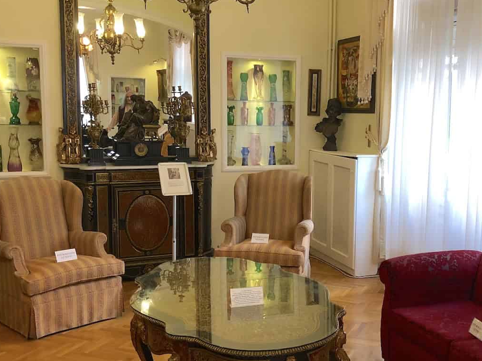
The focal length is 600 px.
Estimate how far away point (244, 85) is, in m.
6.40
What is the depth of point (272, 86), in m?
6.57
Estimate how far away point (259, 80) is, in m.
6.47
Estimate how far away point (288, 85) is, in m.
6.62
